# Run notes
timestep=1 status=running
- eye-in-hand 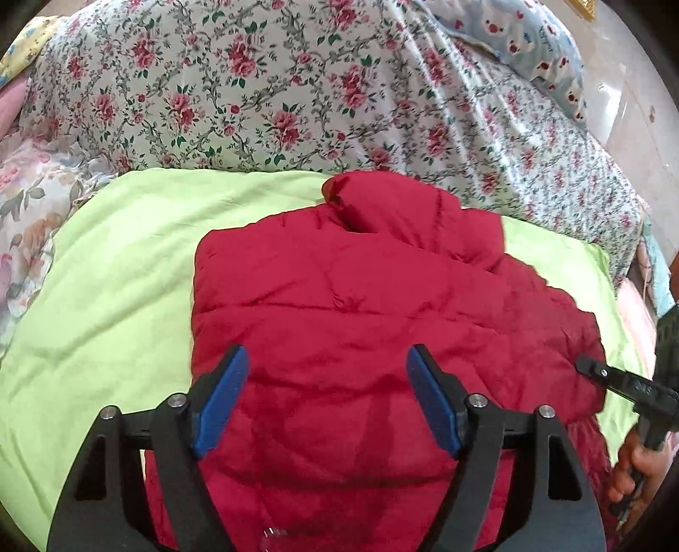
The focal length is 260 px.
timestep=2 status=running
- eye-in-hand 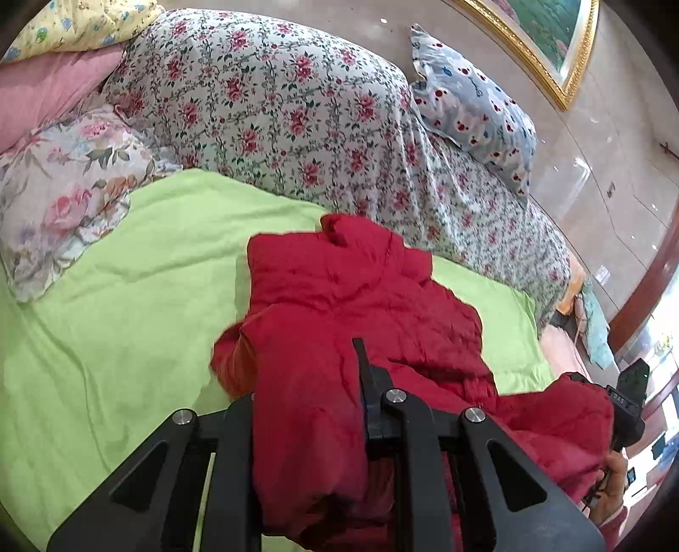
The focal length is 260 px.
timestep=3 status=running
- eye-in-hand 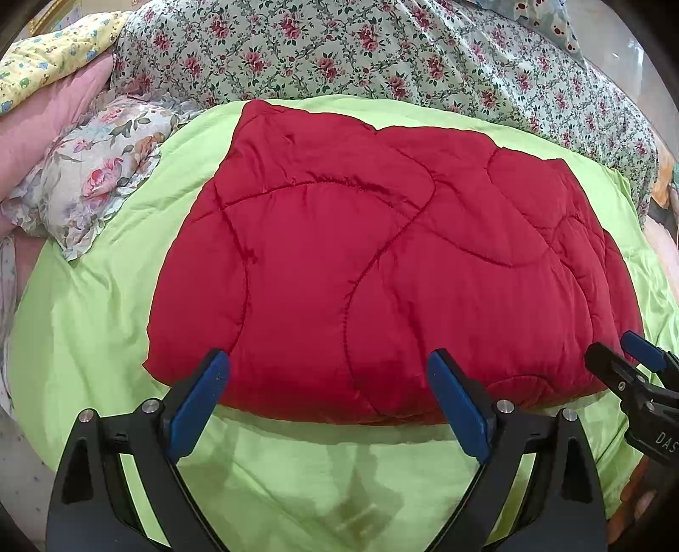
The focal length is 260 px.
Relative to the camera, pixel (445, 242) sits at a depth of 15.6 centimeters.
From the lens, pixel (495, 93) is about 36.9 centimeters away.
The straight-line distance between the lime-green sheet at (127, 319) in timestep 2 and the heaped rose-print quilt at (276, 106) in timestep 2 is 43.1 centimeters.
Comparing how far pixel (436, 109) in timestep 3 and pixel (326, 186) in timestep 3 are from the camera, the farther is pixel (436, 109) in timestep 3.
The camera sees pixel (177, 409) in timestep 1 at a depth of 6.5 centimeters.
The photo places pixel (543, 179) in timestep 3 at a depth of 19.9 centimeters.
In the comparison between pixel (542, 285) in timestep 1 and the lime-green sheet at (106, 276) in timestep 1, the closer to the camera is the lime-green sheet at (106, 276) in timestep 1.
